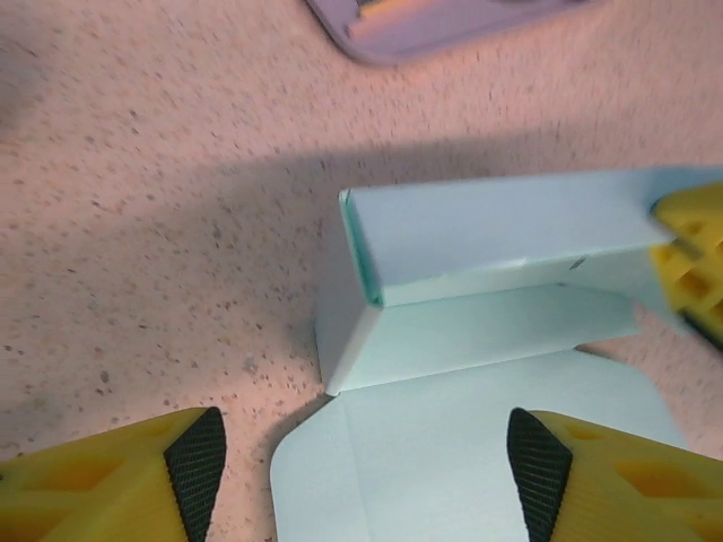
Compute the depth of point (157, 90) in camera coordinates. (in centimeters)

Close to 24.9 centimetres.

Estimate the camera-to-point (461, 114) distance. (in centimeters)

I'd estimate 30.4 centimetres.

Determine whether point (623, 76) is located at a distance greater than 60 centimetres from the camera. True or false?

false

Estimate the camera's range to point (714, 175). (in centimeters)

It's 16.8 centimetres away.

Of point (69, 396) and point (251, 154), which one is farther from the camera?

I'd go with point (251, 154).

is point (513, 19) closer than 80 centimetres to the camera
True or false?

true

